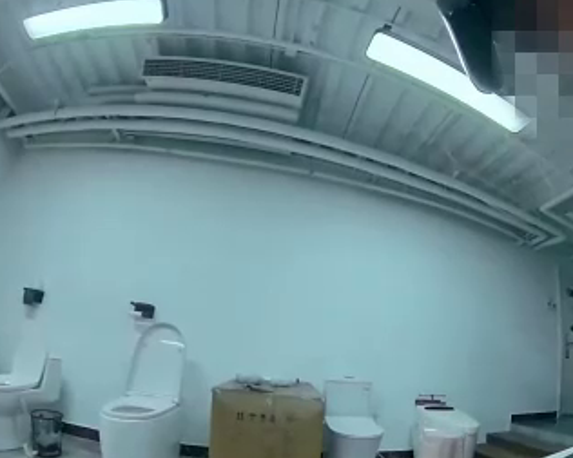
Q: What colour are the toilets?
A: White.
Q: depth of the point at column 341, row 444
[feet] Round it. Digits only.
A: 5
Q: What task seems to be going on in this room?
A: It isn't clear, but it may be bathroom cleaning or toilet handling practice.
Q: Give me the range from the camera to the point at column 369, row 200. [feet] Round it. Digits only.
A: 10
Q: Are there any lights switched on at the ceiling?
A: Yes, there are bright lights on the ceiling.
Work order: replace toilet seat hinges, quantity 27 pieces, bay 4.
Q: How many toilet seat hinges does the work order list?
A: 27 pieces
